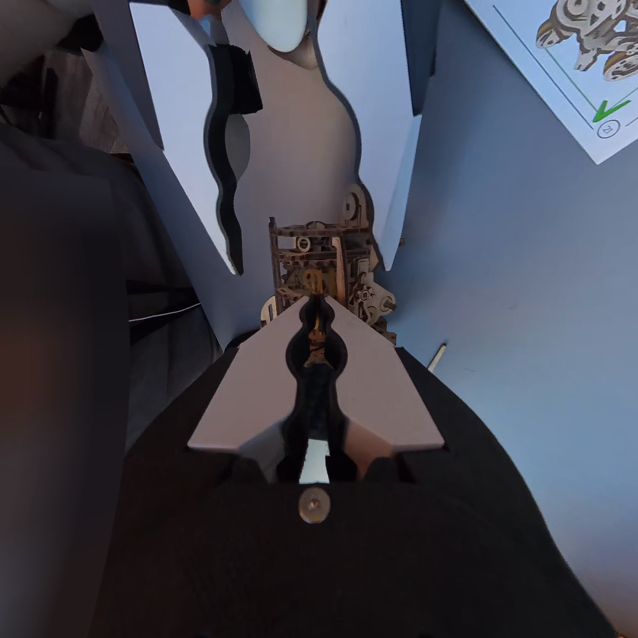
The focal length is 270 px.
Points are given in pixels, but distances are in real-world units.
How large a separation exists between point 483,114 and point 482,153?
0.017 m

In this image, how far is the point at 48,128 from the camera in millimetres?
2015

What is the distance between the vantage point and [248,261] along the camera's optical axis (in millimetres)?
267

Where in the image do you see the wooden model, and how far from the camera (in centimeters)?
(321,255), 14.4 centimeters

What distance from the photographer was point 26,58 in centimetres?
26.1

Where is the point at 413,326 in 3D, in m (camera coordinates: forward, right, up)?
(0.192, 0.068, -0.006)

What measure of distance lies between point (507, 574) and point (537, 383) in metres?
0.155

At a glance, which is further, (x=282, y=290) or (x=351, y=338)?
(x=282, y=290)

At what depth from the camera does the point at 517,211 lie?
138mm

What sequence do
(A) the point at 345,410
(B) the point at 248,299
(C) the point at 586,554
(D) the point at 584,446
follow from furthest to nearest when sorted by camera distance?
(B) the point at 248,299
(C) the point at 586,554
(D) the point at 584,446
(A) the point at 345,410

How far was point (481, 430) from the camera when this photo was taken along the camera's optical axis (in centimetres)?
6.8

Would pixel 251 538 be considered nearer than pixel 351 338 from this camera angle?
Yes

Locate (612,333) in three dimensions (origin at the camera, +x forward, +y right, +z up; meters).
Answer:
(0.133, 0.146, -0.007)

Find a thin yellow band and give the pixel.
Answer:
(313, 280)

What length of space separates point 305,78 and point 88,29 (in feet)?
0.907

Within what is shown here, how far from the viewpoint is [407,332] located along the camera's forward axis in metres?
0.196

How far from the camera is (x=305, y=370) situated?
24.8 cm

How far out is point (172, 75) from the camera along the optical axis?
0.305 feet

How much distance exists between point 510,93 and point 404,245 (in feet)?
0.273
